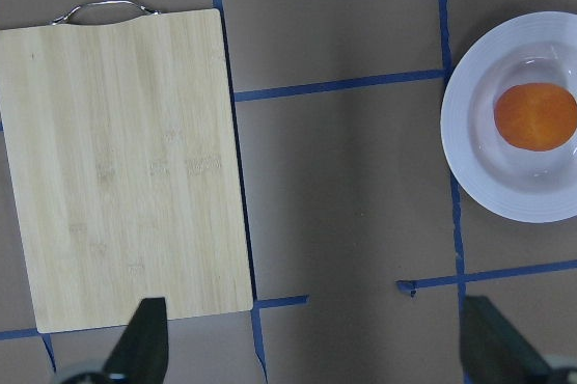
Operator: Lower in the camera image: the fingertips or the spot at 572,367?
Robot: the spot at 572,367
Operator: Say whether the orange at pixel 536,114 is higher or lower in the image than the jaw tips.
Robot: higher
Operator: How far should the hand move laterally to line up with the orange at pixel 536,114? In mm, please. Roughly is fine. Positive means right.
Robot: 242
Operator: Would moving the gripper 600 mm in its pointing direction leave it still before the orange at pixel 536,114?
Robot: no
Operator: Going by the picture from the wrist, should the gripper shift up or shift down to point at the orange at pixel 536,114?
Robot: up
